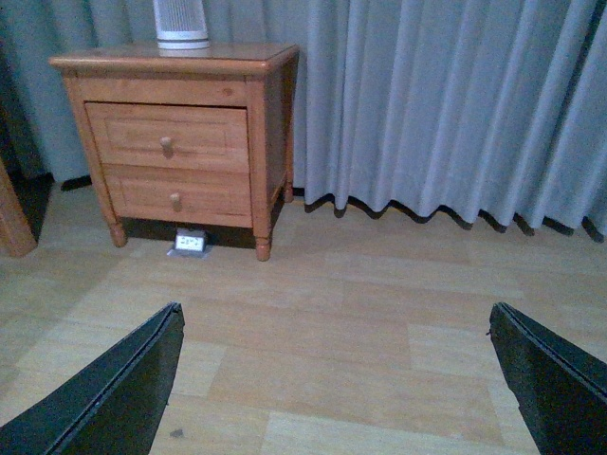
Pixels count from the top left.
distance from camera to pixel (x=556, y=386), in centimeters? Maybe 7.8 centimeters.
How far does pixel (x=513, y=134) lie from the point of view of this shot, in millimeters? Approximately 1011 millimeters.
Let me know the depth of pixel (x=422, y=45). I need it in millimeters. Pixel (x=422, y=45) sits about 942 millimeters away.
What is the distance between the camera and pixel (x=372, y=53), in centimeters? It's roughly 97.3 centimeters from the lens.
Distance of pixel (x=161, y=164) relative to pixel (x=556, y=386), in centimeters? Around 91.8 centimeters, point to point.
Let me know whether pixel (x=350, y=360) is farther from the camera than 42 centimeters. yes
